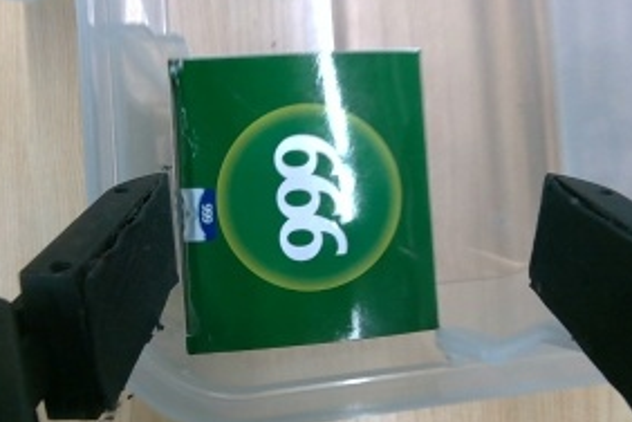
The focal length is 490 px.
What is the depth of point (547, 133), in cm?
23.9
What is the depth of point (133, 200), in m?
0.083
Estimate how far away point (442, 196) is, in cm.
23.1
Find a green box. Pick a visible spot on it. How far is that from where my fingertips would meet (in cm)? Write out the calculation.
Where the fingertips would meet: at (349, 198), depth: about 11.2 cm
Green box: at (303, 153), depth: about 14.2 cm
Forward = object depth - fingertip depth = 14.2 - 11.2 = 3.0 cm
Right of the fingertips: about -1.1 cm
Down from the fingertips: about -1.1 cm
Distance = sqrt(forward^2 + right^2 + down^2) = sqrt(3.0^2 + (-1.1)^2 + (-1.1)^2) = 3.4 cm
